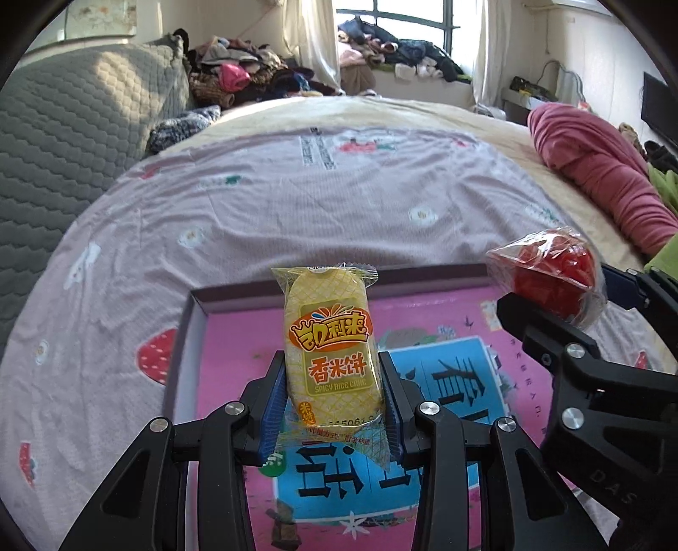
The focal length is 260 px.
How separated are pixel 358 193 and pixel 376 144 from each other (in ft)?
0.758

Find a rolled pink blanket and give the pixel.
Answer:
[601,169]

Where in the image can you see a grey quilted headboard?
[63,127]

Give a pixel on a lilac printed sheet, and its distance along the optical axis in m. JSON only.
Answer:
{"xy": [296, 203], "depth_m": 0.306}

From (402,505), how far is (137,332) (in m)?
0.261

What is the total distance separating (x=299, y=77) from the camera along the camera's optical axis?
4.065 feet

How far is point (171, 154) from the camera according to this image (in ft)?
1.607

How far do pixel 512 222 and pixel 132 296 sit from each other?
1.555ft

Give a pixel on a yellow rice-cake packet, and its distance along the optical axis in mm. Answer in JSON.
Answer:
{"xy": [329, 339], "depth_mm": 109}

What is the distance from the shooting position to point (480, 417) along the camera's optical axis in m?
0.151

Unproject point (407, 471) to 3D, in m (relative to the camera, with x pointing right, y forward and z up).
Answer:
(0.046, 0.133, -0.114)

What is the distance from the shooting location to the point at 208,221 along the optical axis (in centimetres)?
28.7

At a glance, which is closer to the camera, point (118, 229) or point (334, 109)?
point (118, 229)

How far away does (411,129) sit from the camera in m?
0.569

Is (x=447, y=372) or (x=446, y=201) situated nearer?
(x=447, y=372)

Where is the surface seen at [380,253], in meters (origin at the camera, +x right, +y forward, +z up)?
(0.043, 0.244, 0.035)

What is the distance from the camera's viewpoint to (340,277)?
0.412 feet

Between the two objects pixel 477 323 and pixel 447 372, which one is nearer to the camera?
pixel 447 372

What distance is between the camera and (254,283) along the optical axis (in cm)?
20.0

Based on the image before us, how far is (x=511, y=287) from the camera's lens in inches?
3.80

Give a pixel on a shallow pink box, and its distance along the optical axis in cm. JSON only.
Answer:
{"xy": [237, 339], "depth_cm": 19.6}

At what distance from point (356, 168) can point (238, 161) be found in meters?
0.219
